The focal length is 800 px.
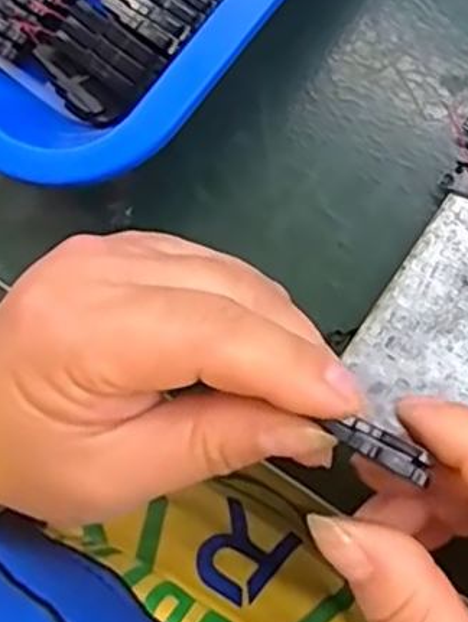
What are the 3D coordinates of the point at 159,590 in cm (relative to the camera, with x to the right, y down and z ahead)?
(-2.1, 8.6, 27.9)

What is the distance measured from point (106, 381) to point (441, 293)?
0.12m

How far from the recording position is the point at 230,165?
0.944ft

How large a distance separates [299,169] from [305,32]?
52 millimetres

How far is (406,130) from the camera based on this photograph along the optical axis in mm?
276

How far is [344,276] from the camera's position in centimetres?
27.7

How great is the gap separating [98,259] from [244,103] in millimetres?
110

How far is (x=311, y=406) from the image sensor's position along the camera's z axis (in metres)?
0.19

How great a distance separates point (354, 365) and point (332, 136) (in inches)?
3.21

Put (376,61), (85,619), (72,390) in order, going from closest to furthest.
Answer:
(72,390)
(85,619)
(376,61)

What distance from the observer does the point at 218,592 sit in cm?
31.0

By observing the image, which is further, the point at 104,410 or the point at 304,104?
the point at 304,104

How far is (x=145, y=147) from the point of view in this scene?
0.818ft

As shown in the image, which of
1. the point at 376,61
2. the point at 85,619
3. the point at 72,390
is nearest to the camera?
the point at 72,390

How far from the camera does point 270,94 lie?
0.28 metres

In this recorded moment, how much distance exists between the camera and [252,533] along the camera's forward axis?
332 mm

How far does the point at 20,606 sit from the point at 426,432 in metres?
0.12

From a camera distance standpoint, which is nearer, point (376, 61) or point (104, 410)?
point (104, 410)

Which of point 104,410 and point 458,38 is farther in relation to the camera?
point 458,38

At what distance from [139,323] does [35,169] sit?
3.56 inches

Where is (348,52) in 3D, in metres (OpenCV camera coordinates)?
(0.041, -0.094, 0.279)

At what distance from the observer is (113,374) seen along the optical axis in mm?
190

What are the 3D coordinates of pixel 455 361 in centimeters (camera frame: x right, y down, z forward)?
(7.2, 1.6, 26.0)
